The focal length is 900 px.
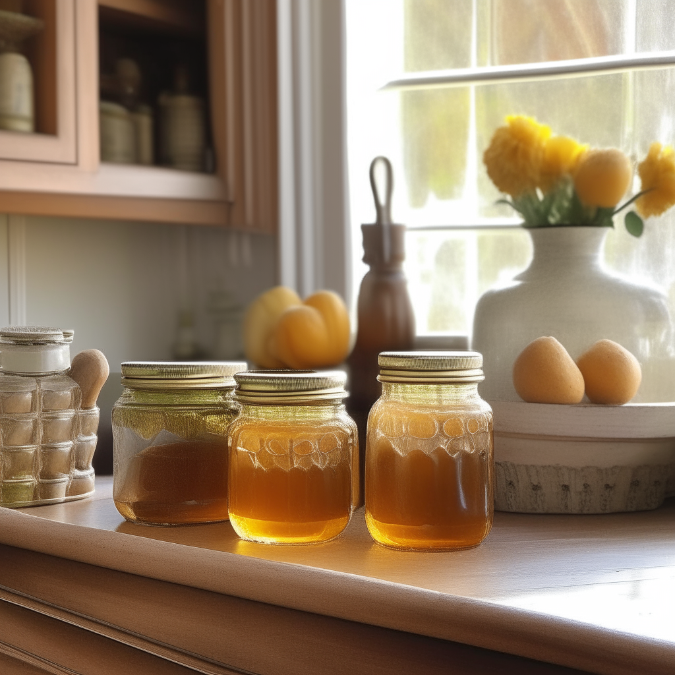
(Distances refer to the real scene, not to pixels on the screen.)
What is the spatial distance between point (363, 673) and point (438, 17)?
115 centimetres

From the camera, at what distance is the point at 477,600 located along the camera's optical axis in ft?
1.84

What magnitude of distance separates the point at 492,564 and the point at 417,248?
867 mm

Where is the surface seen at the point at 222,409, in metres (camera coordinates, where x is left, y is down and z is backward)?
(0.11, 0.07, -0.86)

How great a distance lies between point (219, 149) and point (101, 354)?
0.71 meters

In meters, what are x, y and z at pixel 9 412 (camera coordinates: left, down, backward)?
(0.34, 0.08, -0.94)

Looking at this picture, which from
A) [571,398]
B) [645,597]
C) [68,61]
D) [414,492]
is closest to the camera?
[645,597]

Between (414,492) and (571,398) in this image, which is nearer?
(414,492)

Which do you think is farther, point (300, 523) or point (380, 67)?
point (380, 67)

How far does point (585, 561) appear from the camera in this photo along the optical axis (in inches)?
28.0

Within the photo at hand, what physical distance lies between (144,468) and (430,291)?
0.76m

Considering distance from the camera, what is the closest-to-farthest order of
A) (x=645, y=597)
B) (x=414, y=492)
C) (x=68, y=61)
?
(x=645, y=597) → (x=414, y=492) → (x=68, y=61)

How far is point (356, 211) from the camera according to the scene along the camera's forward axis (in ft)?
5.33

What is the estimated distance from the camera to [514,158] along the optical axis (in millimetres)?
963

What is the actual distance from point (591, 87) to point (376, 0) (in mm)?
445

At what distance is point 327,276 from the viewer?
164cm

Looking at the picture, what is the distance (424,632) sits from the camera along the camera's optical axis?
578mm

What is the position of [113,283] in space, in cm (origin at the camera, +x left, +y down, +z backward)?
(44, -10, -174)

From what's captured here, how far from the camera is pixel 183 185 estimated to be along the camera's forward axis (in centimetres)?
153

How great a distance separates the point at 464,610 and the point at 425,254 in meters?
0.99

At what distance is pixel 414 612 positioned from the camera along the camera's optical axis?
0.58m

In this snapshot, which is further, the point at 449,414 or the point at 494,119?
the point at 494,119

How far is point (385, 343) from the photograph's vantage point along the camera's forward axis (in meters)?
1.04
